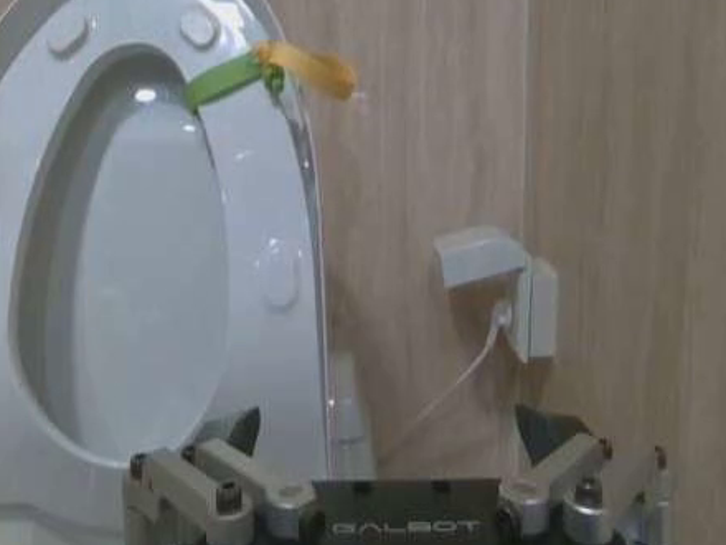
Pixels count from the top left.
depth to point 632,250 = 0.523 m
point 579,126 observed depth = 0.645 m
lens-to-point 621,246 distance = 0.545 m
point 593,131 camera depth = 0.610 m
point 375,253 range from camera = 0.865 m
